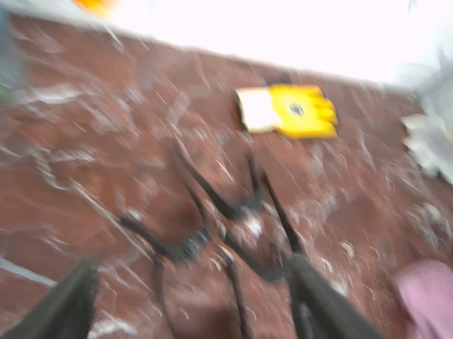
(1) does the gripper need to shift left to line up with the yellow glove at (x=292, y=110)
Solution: Nope.
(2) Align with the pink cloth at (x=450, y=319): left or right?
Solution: right
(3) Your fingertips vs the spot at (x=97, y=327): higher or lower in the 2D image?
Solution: Higher.
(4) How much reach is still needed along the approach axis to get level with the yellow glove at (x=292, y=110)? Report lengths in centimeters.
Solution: 37.4
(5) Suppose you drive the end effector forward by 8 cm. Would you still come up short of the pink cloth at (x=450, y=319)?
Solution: Yep.
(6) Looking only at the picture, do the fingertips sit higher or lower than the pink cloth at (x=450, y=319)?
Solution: Higher.
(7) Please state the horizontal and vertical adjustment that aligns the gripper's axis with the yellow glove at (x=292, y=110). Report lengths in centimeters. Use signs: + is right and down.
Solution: [19.9, 8.2]
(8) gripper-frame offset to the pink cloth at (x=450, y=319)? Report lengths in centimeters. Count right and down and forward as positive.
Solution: [34.4, 25.8, 11.1]
